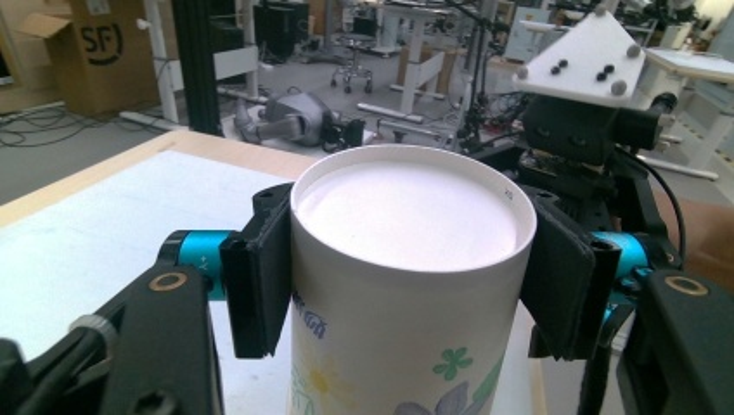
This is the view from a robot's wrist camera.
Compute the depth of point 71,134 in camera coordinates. Looks like 195.9 cm.
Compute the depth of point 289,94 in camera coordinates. Looks like 205.7 cm.
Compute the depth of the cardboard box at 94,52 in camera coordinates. Looks like 200.7 cm.
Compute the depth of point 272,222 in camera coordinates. Looks like 7.9 cm.
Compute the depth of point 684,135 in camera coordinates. Looks like 287.0 cm.
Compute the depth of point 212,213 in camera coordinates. Looks like 42.6 cm.
